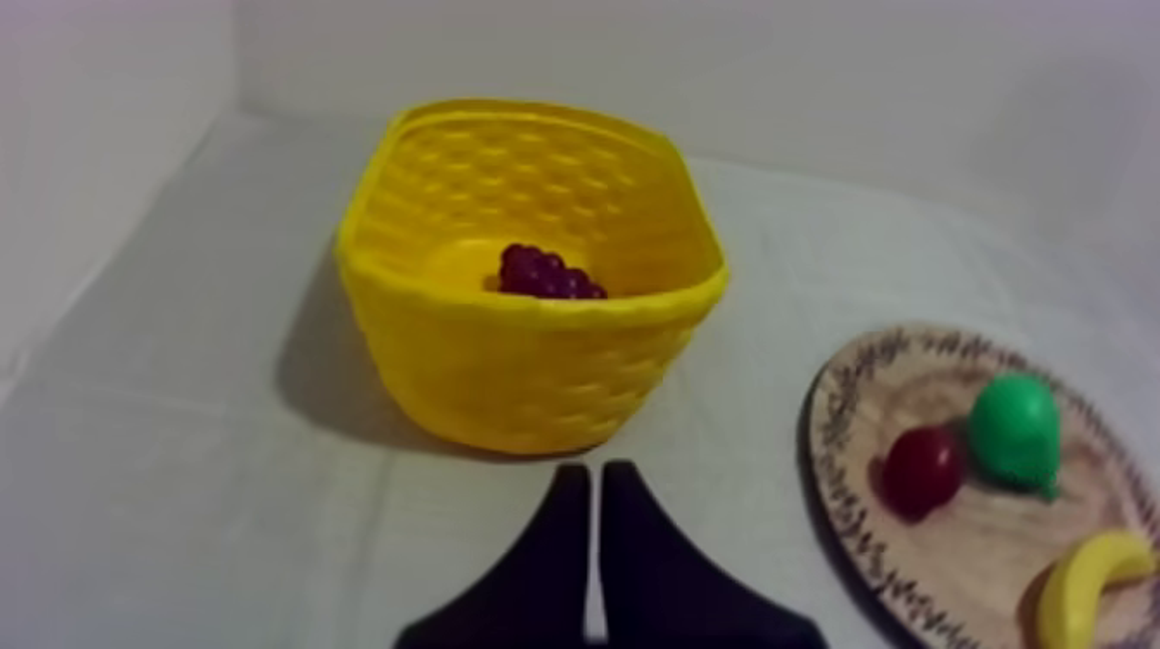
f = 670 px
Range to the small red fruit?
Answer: 33.7 centimeters.
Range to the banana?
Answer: 28.1 centimeters.
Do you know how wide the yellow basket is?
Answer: 17.3 centimeters.
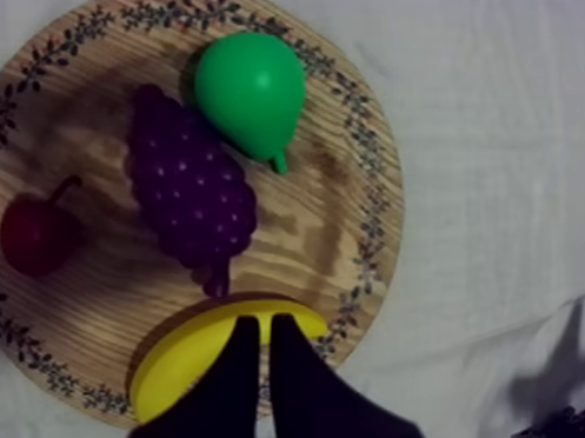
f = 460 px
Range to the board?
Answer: 33.1 centimeters.
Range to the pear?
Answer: 24.6 centimeters.
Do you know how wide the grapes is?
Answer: 6.5 centimeters.
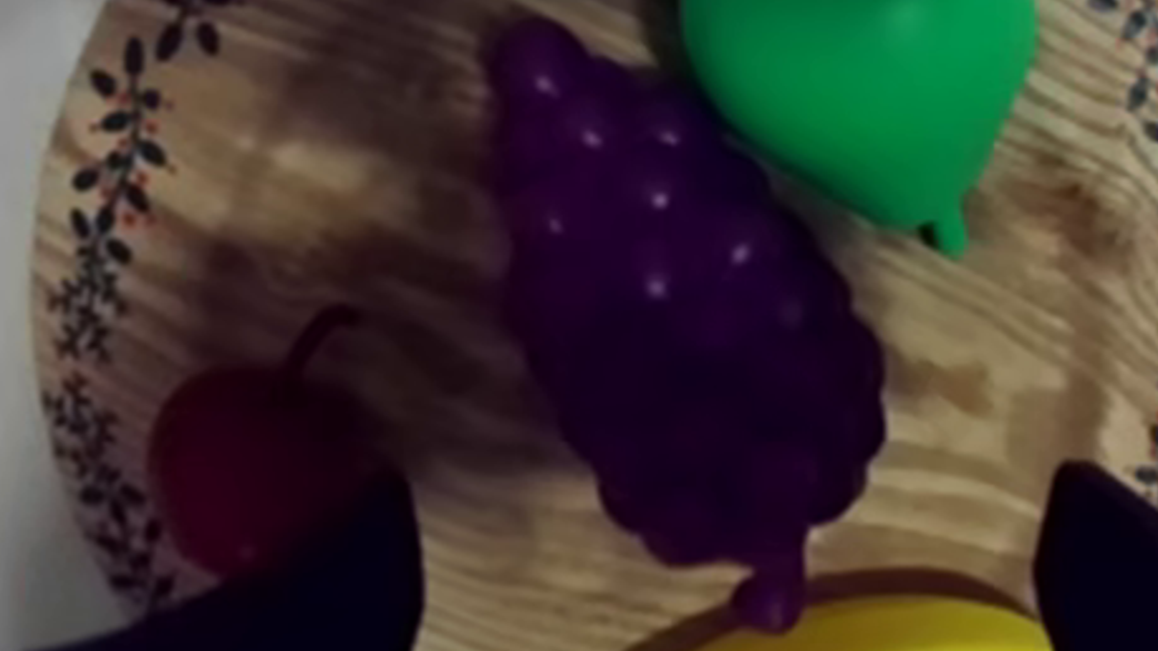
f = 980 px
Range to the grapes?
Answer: 17.8 centimeters.
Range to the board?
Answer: 20.6 centimeters.
